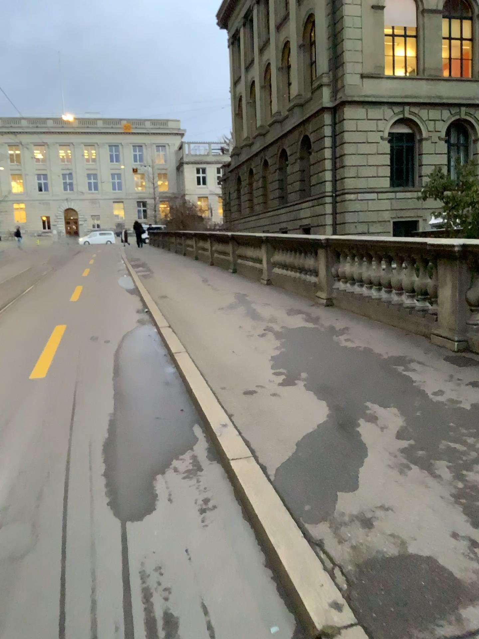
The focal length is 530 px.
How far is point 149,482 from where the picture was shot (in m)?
3.12

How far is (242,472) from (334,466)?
20.8 inches

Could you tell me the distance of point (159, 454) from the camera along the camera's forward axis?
11.5ft

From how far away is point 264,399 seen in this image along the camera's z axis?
421 cm

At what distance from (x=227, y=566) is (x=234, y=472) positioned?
2.67ft

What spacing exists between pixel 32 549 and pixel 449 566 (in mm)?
1858

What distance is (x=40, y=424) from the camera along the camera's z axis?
4.12 metres

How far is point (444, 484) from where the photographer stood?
2.73 metres

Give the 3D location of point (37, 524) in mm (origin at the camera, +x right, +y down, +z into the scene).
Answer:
(-1031, 1085, 2725)

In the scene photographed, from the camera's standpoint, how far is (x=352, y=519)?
8.13ft

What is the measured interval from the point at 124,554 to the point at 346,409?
199 centimetres

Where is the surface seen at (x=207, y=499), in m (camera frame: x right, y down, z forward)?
(-0.17, 1.02, 2.91)

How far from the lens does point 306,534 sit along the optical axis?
2.40 m

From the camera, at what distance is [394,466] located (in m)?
2.96

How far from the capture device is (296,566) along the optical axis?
7.18ft

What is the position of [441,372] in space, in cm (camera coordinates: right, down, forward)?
(176, 51, 460)
